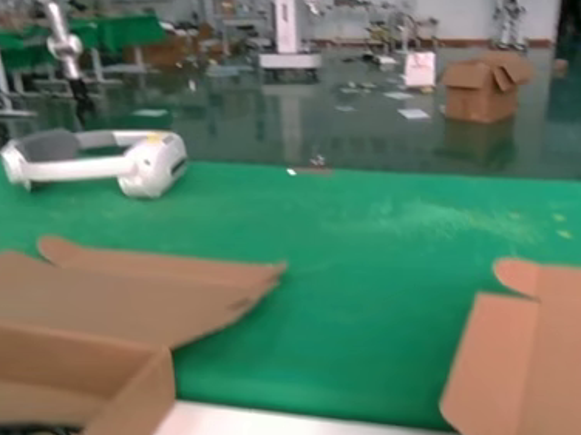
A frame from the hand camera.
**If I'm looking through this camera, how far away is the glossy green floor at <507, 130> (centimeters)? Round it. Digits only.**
452

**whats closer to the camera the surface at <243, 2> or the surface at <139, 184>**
surface at <139, 184>

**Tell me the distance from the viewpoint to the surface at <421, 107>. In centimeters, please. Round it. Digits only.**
527

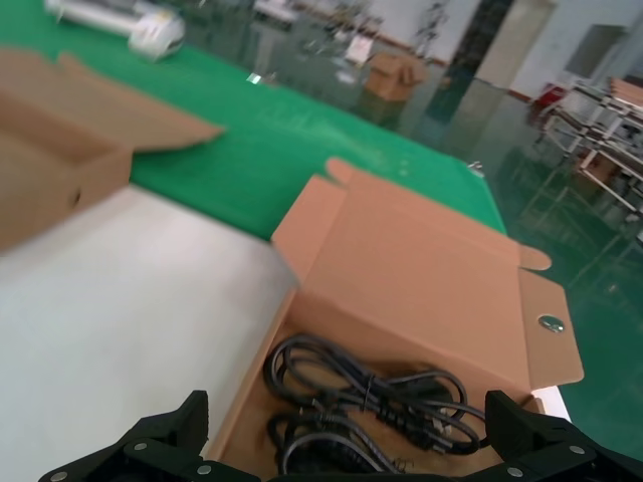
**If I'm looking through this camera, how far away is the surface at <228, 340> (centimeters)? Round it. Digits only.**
35

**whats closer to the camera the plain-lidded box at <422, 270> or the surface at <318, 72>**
plain-lidded box at <422, 270>

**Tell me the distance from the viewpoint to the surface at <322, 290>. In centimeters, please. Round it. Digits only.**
35

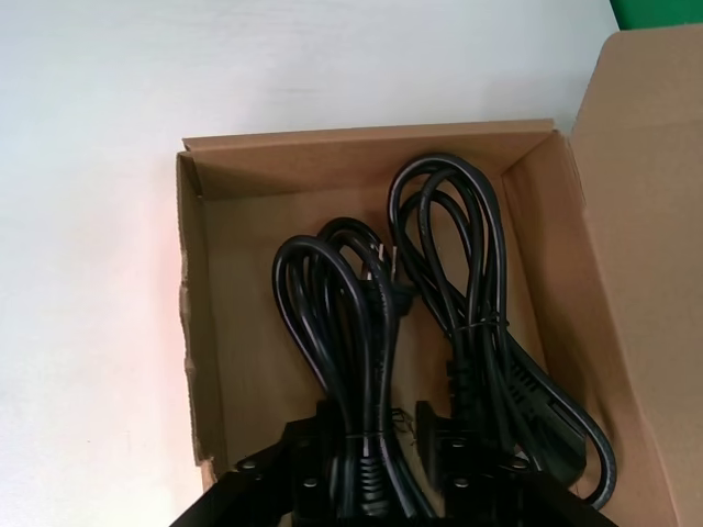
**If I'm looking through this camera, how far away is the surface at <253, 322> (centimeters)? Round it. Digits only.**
21

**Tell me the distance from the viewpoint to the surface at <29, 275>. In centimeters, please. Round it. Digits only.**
20

